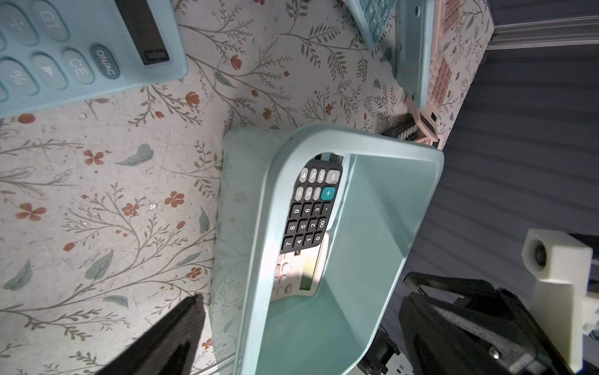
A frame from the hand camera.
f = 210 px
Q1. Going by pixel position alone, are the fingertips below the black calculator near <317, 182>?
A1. yes

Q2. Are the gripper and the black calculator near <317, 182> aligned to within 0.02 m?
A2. no

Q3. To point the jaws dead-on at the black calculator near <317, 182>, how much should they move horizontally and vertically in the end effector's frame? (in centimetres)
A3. 2.2 cm to the right / 2.2 cm down

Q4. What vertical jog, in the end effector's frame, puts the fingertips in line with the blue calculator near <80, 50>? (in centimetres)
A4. 10.0 cm up

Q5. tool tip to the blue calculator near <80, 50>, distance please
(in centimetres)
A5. 18.7 cm

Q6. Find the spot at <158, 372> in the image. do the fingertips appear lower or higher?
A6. higher

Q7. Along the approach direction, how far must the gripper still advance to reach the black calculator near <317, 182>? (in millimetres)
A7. 166 mm

